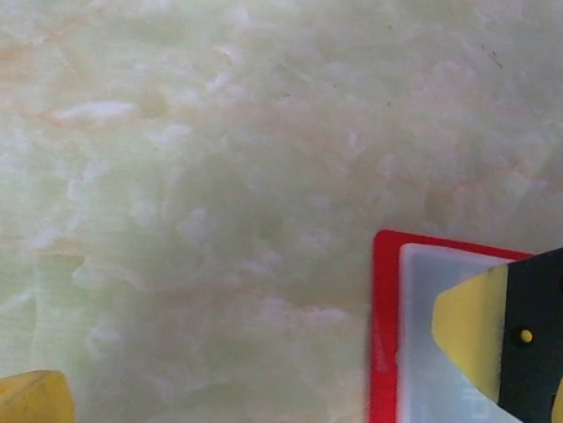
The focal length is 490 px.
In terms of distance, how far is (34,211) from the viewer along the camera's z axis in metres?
0.184

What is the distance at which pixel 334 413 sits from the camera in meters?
0.184

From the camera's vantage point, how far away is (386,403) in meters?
0.187

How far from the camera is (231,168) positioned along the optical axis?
0.207 meters

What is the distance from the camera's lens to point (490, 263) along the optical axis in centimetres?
21.5

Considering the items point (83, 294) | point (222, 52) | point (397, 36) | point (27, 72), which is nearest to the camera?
point (83, 294)

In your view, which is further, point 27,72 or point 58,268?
point 27,72

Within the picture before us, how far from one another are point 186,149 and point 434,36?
15.0 cm

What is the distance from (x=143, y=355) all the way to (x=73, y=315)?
0.028 metres

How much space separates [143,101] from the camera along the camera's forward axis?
0.682ft

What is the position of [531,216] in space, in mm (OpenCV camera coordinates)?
(125, 2, 236)

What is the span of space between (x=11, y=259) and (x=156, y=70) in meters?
0.096

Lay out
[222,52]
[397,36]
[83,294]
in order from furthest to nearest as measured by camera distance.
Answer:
[397,36] > [222,52] > [83,294]

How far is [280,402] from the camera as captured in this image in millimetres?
181

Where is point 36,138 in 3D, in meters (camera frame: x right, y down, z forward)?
(-0.095, -0.028, 0.193)

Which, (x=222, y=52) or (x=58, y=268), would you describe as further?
(x=222, y=52)

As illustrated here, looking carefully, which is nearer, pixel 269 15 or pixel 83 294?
pixel 83 294

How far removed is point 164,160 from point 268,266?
0.198 ft

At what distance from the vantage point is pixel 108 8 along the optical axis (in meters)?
0.219

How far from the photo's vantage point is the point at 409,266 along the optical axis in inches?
8.09

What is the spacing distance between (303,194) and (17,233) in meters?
0.110

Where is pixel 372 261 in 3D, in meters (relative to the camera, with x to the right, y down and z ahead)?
(0.039, 0.021, 0.208)

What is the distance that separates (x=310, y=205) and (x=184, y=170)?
0.055 meters
